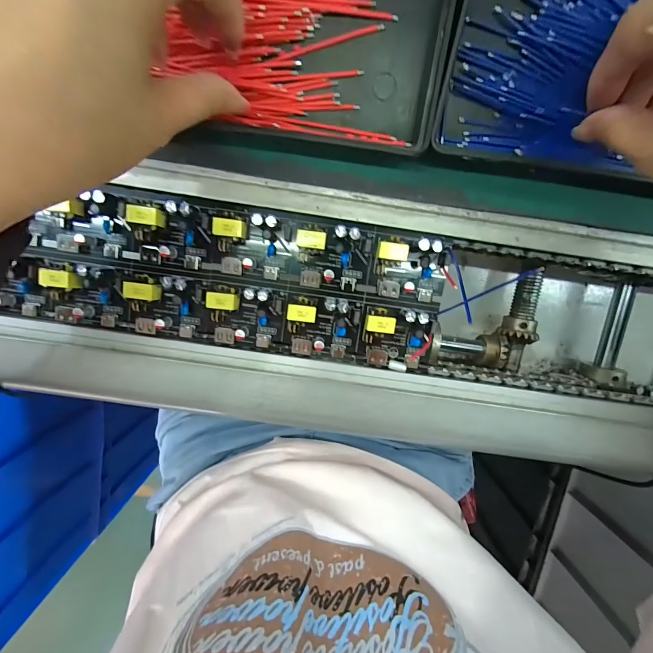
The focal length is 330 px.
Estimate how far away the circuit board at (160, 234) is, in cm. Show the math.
Edges: (120, 227), (214, 240)
True span ≈ 6.1 cm
Apparent span = √((214 − 120)² + (240 − 227)²) = 95 px
Distance from the camera = focal length × true span ÷ apparent span = 330 × 6.1 ÷ 95 = 21.2 cm
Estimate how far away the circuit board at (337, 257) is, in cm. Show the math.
Edges: (290, 253), (374, 253)
True span ≈ 5.4 cm
Apparent span = 374 − 290 = 84 px
Distance from the camera = focal length × true span ÷ apparent span = 330 × 5.4 ÷ 84 = 21.2 cm
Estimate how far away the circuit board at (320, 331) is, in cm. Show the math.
Edges: (285, 326), (361, 326)
True span ≈ 5.1 cm
Apparent span = 361 − 285 = 76 px
Distance from the camera = focal length × true span ÷ apparent span = 330 × 5.1 ÷ 76 = 22.1 cm
